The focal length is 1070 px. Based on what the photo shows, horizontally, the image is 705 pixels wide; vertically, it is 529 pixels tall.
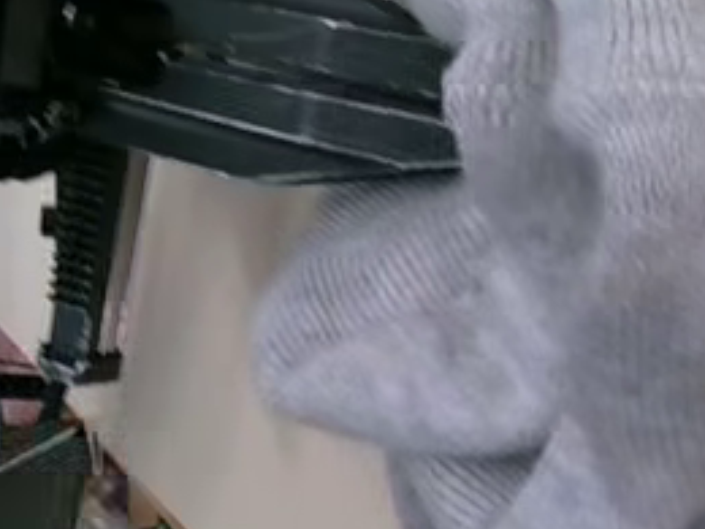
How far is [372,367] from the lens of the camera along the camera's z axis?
0.118 metres

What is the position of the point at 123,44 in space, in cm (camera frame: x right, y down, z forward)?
(-3.2, -3.1, 15.5)

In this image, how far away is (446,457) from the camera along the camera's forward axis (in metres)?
0.112

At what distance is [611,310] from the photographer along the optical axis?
0.085 meters

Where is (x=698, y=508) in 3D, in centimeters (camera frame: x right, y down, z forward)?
(3.0, 2.1, 8.9)

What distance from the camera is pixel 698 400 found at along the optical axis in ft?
0.280

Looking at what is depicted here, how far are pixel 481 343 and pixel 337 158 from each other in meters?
0.038

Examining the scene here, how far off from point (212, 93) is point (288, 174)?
17 millimetres

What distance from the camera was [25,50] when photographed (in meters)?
0.153

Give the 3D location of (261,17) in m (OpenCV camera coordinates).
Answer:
(-0.012, -0.032, 0.143)

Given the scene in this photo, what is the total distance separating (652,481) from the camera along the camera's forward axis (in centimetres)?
8.8

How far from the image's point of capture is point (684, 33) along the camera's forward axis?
3.43 inches

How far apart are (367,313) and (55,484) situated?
41 mm

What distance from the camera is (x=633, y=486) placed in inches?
3.50

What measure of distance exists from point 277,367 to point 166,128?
42mm

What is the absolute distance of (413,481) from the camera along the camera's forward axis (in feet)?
0.387
